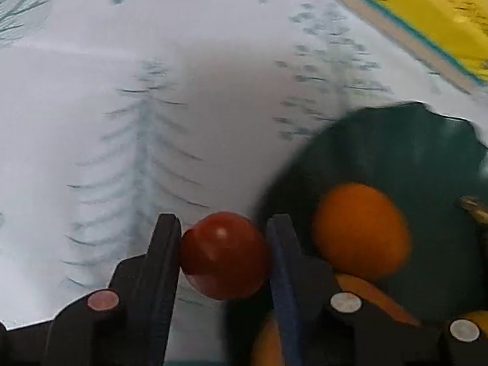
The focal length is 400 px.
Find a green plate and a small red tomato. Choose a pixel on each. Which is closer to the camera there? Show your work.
Green plate: at (429, 159), depth ≈ 21.2 cm
Small red tomato: at (224, 255), depth ≈ 10.6 cm
Depths: 10.6 < 21.2
Closer: small red tomato
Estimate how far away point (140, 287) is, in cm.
8.6
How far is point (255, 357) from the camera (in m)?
0.130
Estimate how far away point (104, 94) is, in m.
0.191
